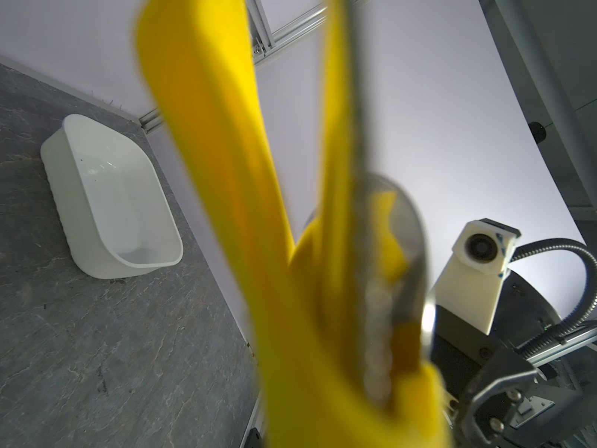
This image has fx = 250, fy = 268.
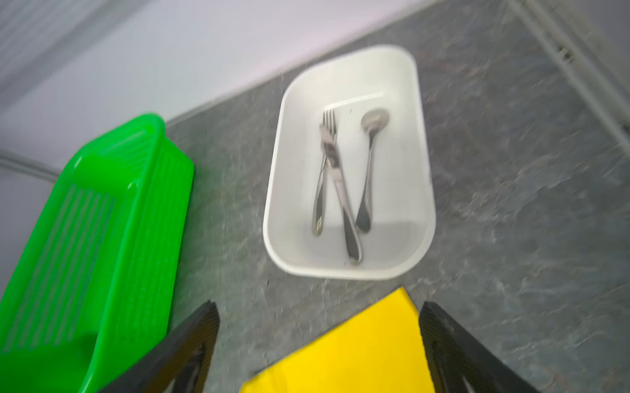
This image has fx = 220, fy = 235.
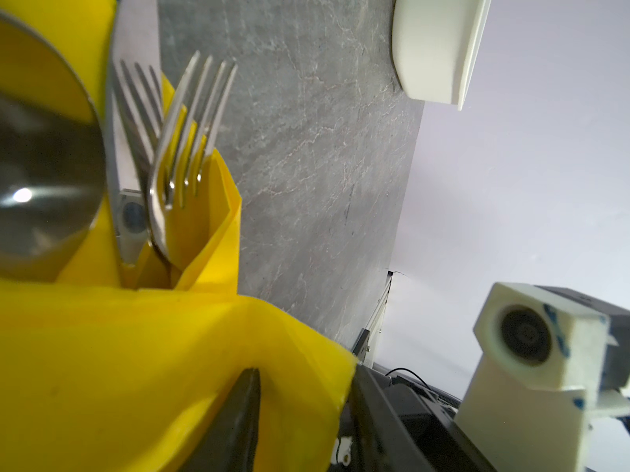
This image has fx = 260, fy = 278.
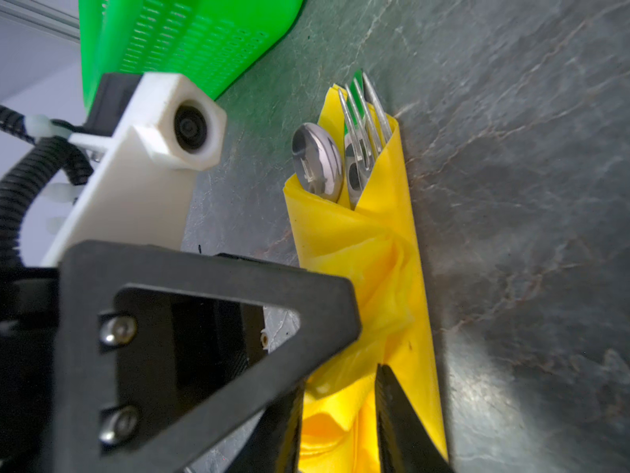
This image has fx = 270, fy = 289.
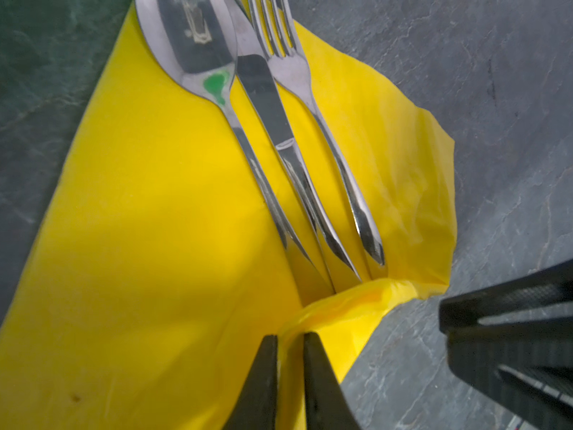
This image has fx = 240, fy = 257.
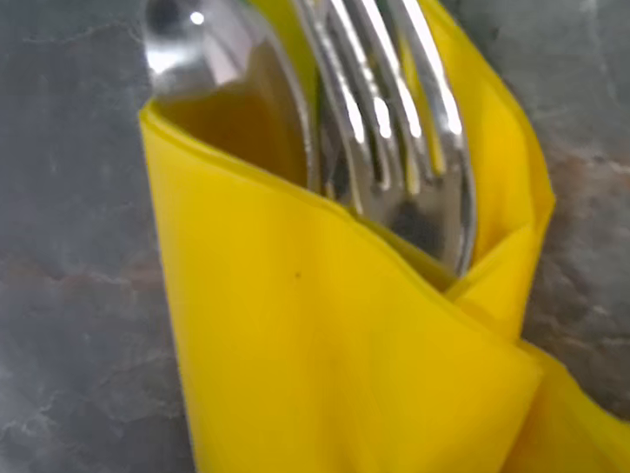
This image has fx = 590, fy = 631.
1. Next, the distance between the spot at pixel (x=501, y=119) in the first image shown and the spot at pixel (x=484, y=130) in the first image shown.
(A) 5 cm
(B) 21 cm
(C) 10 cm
(A) 5 cm
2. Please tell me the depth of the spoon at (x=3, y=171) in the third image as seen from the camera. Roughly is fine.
4 cm
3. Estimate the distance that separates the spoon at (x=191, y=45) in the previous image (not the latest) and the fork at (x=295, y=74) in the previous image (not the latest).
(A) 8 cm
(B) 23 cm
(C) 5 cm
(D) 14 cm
(C) 5 cm
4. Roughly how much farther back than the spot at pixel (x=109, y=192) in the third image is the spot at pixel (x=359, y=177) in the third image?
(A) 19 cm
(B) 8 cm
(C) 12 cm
(A) 19 cm
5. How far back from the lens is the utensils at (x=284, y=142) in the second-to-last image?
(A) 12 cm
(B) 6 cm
(A) 12 cm
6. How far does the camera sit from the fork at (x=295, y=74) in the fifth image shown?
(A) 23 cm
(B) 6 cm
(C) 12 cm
(C) 12 cm
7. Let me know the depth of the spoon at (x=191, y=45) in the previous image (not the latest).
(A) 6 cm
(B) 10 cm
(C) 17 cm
(B) 10 cm
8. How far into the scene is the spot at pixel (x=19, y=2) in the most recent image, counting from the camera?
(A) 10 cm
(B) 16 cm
(B) 16 cm
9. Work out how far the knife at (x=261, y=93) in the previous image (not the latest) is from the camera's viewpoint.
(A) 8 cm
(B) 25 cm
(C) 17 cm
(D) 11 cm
(D) 11 cm
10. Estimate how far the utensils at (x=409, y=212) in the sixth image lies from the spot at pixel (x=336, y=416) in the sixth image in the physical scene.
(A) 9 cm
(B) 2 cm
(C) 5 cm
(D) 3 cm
(D) 3 cm
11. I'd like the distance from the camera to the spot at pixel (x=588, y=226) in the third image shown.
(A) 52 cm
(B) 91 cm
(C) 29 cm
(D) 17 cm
(A) 52 cm
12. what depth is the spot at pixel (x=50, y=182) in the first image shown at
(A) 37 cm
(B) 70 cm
(A) 37 cm
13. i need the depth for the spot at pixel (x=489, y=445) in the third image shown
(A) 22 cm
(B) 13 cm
(B) 13 cm
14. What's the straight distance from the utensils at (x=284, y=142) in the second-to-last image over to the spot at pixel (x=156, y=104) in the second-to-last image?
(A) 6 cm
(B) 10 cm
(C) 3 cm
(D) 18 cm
(A) 6 cm
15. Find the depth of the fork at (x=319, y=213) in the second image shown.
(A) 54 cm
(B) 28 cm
(B) 28 cm
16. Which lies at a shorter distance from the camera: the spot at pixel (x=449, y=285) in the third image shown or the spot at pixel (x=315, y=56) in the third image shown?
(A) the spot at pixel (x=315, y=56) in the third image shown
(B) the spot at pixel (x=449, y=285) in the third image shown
(A) the spot at pixel (x=315, y=56) in the third image shown
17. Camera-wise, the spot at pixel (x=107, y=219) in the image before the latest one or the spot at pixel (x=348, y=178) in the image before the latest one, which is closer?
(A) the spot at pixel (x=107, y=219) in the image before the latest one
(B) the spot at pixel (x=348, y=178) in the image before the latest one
(A) the spot at pixel (x=107, y=219) in the image before the latest one
